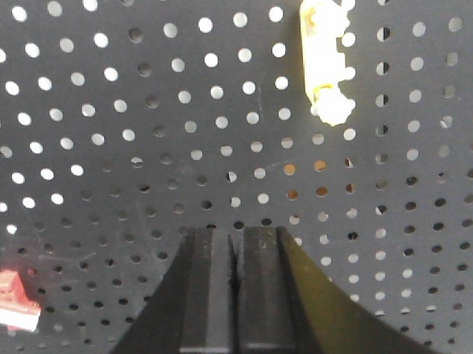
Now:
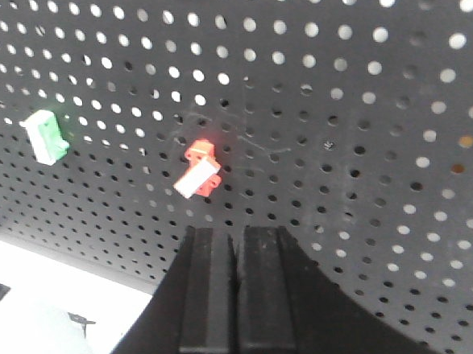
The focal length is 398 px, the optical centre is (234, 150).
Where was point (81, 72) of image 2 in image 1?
out of view
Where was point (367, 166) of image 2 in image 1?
[169, 245]
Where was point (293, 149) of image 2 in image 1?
[98, 251]
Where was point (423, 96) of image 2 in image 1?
[185, 174]
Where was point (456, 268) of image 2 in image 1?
hidden
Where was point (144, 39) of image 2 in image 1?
out of view
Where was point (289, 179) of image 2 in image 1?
[106, 281]
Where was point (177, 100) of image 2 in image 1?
out of view
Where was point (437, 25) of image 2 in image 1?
[170, 117]
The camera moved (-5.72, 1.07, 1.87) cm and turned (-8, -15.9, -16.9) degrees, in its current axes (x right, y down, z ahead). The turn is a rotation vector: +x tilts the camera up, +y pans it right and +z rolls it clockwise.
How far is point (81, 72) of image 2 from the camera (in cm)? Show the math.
In image 1: out of view, so can't triangulate
Estimated depth ≈ 27.2 cm
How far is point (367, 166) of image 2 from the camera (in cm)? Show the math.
In image 1: (169, 245)
Lens distortion: small
Corrected for the turn = (169, 245) rotated by (8, 15.9, 16.9) degrees = (263, 181)
Shift in x = 263 - 367 = -104 px
Pixels from centre = 263 - 234 = 29 px
Depth = (focal length * move right - pixels from centre * move ahead) / shift = (398 * (-5.72) - 29 * 1.87) / (-104) = (-2276.56 - 54.23) / (-104) = -2330.79 / (-104) = 22.4 cm
